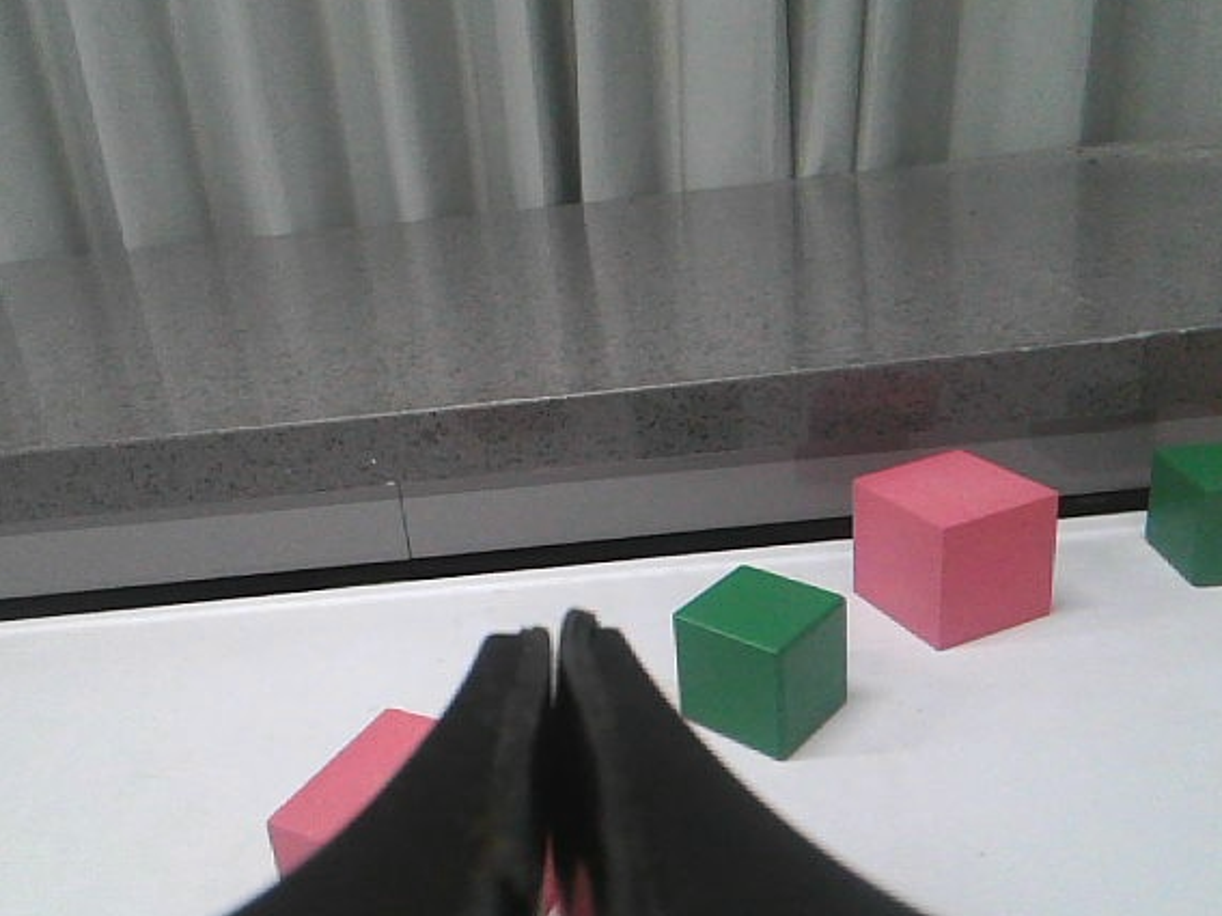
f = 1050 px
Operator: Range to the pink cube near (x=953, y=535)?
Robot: Around 0.438 meters.
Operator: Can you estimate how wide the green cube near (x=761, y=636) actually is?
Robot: I'd put it at 0.072 meters.
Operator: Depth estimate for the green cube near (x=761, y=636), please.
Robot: About 0.394 meters.
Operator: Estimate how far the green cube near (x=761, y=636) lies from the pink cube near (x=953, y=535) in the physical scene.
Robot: Approximately 0.104 meters.
